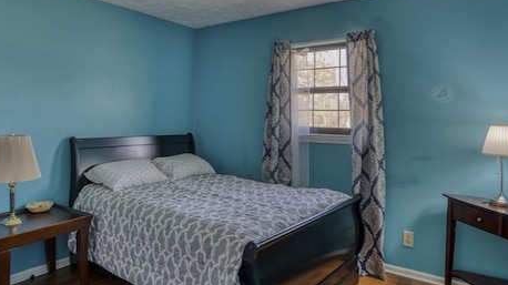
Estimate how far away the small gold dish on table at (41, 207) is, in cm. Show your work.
Endpoints: (24, 207), (54, 203)
Real size ≈ 23.7 cm
Size in the image = sqrt((54 - 24)^2 + (207 - 203)^2) = 30 px
Focal length ≈ 350 px
Distance from the camera = focal length * real size / size in the image = 350 * 23.7 / 30 = 276.5 cm
